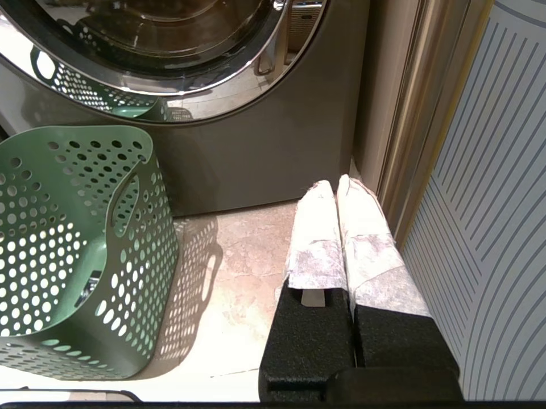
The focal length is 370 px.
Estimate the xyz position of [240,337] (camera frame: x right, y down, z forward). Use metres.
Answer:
(-0.061, 0.263, 0.729)

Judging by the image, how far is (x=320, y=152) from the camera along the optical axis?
0.811m

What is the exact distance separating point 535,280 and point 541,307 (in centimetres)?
1.9

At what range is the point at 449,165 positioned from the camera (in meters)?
0.347

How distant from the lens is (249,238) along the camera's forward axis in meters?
0.882

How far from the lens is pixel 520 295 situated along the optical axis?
0.264 metres

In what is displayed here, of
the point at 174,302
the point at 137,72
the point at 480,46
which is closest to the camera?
the point at 480,46

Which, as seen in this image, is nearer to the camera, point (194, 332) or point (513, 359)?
point (513, 359)

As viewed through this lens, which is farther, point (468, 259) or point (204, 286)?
point (204, 286)

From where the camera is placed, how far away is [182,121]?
0.692 m

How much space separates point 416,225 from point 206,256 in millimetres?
534

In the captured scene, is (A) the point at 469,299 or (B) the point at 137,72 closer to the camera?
(A) the point at 469,299

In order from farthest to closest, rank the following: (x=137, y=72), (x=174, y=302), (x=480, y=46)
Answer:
(x=174, y=302) > (x=137, y=72) > (x=480, y=46)

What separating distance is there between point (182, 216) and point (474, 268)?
73.3cm

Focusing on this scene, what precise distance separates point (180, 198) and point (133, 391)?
0.399 meters

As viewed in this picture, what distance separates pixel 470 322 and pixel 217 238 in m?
0.637

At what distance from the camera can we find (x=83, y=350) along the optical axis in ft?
1.724

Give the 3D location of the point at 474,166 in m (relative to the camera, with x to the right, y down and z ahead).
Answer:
(0.177, -0.033, 0.305)

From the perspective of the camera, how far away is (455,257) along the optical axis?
14.03 inches

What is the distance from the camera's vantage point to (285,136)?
76.2 centimetres

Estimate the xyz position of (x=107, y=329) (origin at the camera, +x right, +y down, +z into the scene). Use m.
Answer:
(-0.232, 0.176, 0.537)

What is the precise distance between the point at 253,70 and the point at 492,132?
17.39 inches

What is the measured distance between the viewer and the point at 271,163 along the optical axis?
0.812 meters
